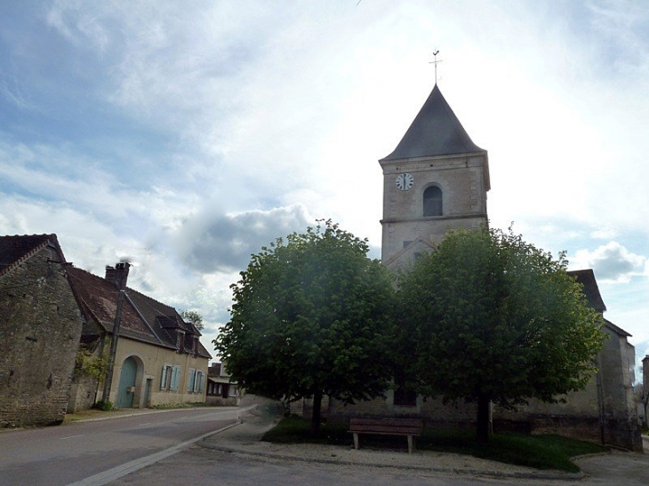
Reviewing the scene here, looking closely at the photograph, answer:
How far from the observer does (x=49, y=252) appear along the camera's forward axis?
1880 centimetres

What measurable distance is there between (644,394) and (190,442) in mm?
49884

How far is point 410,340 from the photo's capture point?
15297 mm

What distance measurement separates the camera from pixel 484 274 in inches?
590

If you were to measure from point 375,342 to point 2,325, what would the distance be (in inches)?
477

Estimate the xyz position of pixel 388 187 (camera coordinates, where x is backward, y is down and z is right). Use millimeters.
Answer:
(-27688, -3062, 3475)

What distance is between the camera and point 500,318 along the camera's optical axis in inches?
557

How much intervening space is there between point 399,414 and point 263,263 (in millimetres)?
8502

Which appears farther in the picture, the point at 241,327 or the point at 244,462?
the point at 241,327

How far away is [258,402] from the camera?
19.8 metres

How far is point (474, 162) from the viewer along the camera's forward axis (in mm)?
26438

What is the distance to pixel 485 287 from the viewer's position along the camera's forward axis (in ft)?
48.8

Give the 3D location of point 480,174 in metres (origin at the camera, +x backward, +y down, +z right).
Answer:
(-26.28, -3.55, 8.10)

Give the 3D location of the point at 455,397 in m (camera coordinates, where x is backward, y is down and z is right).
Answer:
(-14.80, 4.52, 3.83)

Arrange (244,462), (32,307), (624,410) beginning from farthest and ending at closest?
(624,410) > (32,307) > (244,462)

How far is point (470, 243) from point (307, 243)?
523 centimetres

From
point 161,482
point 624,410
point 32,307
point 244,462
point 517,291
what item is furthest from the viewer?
point 624,410

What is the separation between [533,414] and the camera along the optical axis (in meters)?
21.8

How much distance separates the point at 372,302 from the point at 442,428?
6.62 meters

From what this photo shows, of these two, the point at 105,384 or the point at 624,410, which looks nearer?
the point at 624,410

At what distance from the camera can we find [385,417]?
1997 centimetres

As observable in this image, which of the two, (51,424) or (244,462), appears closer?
(244,462)

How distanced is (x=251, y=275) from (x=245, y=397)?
7.15 metres
